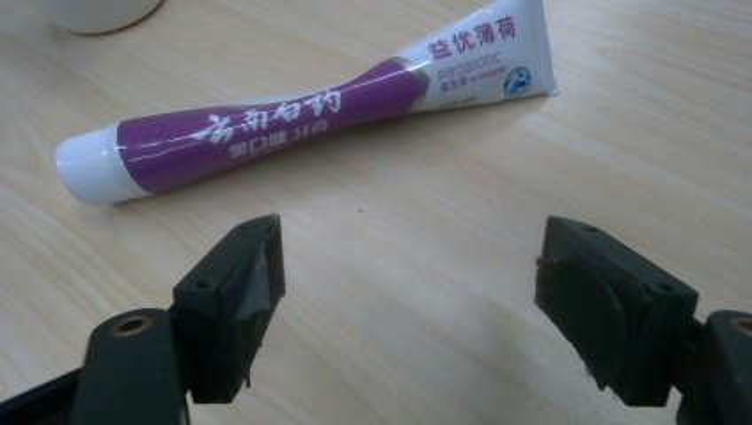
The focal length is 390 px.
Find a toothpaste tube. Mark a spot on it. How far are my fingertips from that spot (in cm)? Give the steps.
Where the fingertips would meet: at (405, 234), depth ≈ 11.2 cm
Toothpaste tube: at (302, 121), depth ≈ 14.0 cm
Forward = object depth − fingertip depth = 14.0 − 11.2 = 2.8 cm
Right of the fingertips ≈ -3.5 cm
Down from the fingertips ≈ -4.0 cm
Straight-line distance = √(forward² + right² + down²) = √(2.8² + (-3.5)² + (-4.0)²) = 6.0 cm
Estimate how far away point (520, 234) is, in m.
0.14
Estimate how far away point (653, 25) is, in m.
0.19
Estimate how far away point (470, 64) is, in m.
0.15
